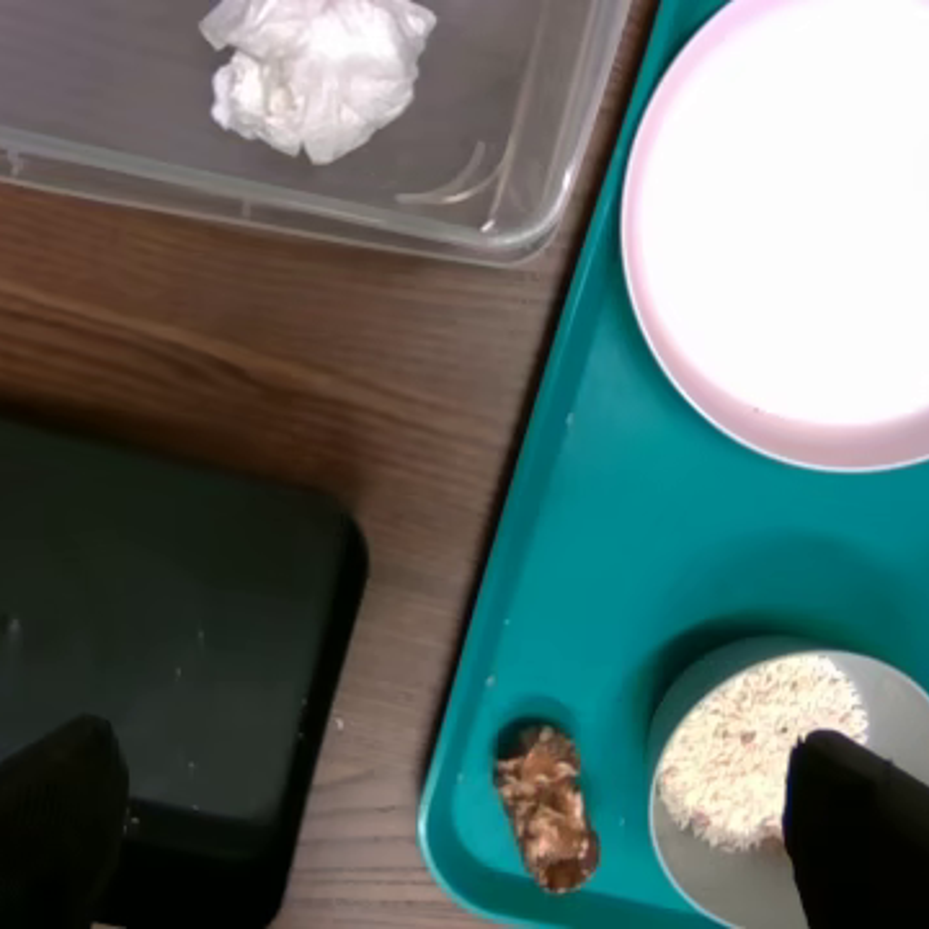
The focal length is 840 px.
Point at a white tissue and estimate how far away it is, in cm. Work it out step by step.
Pixel: (316, 81)
Edges: (212, 82), (411, 82)
Size in the image = 411 − 212 = 199 px
True size ≈ 7.0 cm
Distance = focal length × true size ÷ size in the image = 840 × 7.0 ÷ 199 = 29.5 cm
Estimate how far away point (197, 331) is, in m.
0.32
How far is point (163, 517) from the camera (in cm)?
33.4
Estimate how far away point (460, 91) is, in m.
0.31
